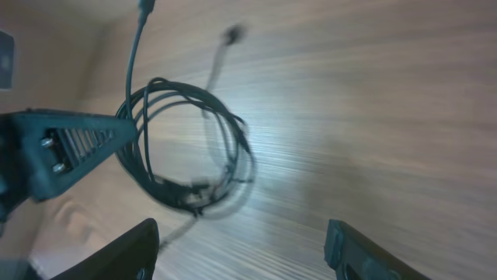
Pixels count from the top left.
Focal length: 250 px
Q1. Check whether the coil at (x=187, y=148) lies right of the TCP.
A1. No.

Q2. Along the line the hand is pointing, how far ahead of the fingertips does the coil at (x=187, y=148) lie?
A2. 339 millimeters.

